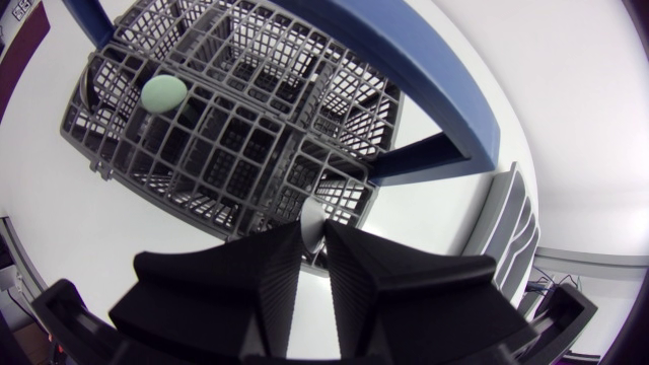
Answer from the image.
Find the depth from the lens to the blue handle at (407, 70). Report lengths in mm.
About 41 mm.
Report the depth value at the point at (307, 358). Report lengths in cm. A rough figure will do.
About 23 cm.
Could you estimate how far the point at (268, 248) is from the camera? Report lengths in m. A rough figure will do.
About 0.06 m.
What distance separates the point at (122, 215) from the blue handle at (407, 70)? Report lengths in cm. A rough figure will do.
About 29 cm.
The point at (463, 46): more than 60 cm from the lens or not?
Nope.
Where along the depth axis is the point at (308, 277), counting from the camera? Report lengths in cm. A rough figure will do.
About 24 cm.
